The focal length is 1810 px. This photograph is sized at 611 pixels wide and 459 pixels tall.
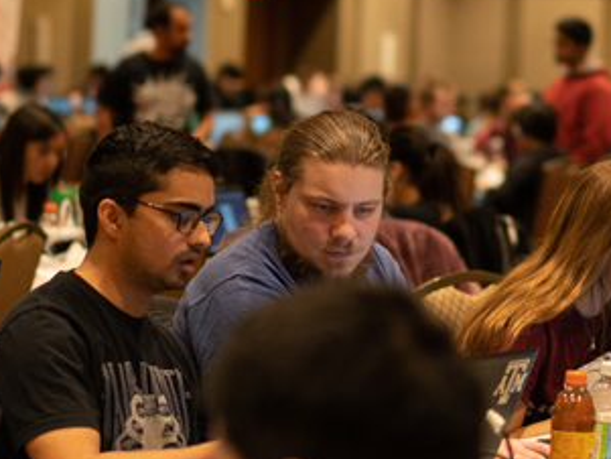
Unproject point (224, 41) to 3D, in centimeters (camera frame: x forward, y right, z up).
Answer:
(1795, -79, 185)

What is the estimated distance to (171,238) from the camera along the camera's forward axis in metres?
3.38

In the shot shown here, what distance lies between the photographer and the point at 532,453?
368 centimetres

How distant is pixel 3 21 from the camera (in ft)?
52.6

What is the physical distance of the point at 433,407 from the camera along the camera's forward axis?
141 centimetres

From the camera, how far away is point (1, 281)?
599cm

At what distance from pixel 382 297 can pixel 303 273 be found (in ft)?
7.98

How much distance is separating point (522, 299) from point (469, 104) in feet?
50.8

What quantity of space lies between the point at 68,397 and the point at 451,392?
1.88 metres

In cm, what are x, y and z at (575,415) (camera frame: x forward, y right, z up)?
(327, 49, -34)

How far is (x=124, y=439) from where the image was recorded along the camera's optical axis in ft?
11.1

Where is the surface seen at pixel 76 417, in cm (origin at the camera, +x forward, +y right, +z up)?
(320, -40, -33)

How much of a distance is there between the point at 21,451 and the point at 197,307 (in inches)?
24.3

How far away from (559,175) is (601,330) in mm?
4289

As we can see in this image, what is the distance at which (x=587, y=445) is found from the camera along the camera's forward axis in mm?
3274

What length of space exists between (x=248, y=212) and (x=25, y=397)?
4.16 metres

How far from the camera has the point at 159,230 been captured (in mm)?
3375

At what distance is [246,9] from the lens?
18.7m
